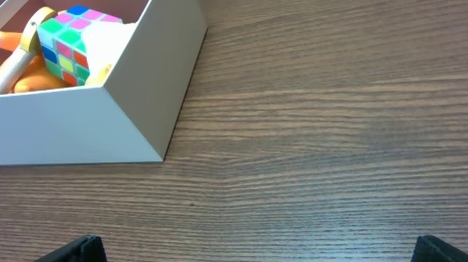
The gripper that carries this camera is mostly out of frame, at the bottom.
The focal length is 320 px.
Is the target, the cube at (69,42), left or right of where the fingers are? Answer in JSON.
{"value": "left"}
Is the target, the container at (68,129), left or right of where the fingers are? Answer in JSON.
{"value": "left"}
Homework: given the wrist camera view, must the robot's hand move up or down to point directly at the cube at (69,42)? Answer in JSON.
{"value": "up"}
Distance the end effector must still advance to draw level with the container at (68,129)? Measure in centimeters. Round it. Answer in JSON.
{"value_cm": 16}
